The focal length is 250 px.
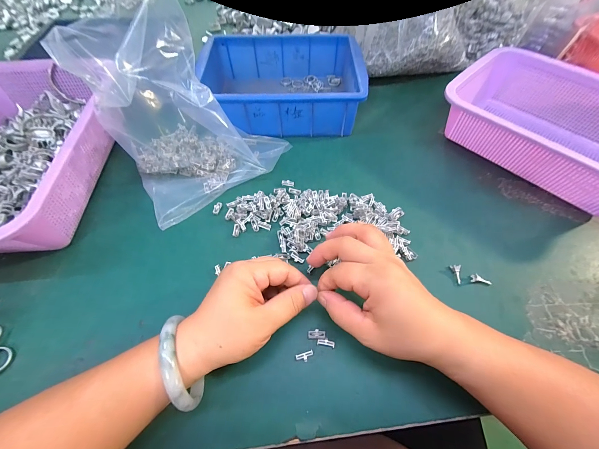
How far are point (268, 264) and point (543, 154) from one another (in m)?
0.336

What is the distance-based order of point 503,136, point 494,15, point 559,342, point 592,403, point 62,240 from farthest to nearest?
point 494,15, point 503,136, point 62,240, point 559,342, point 592,403

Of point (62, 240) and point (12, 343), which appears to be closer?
point (12, 343)

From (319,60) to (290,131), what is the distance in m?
0.165

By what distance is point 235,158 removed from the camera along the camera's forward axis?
1.197ft

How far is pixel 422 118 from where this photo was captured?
0.416 meters

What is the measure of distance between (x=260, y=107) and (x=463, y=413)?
0.403m

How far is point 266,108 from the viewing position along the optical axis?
352 mm

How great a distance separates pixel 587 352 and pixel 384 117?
0.377 m

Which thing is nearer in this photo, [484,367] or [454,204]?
[484,367]

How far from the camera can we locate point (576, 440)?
0.538 ft

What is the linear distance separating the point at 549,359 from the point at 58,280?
18.18 inches

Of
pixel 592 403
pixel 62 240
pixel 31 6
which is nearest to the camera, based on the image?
pixel 592 403

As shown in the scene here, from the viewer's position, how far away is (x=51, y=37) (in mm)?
263

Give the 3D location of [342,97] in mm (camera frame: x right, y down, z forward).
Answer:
(57, -170, 339)

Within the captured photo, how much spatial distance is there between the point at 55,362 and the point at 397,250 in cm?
35.8

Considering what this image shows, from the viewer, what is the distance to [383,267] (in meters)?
0.193

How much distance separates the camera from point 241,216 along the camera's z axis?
314 millimetres

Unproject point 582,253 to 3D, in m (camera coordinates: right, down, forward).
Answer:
(0.322, 0.033, 0.287)

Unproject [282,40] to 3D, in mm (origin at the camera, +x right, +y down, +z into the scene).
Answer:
(-28, -306, 419)

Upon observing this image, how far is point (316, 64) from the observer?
1.478ft

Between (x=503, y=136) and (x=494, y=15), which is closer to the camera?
(x=503, y=136)

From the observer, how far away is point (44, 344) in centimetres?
24.4
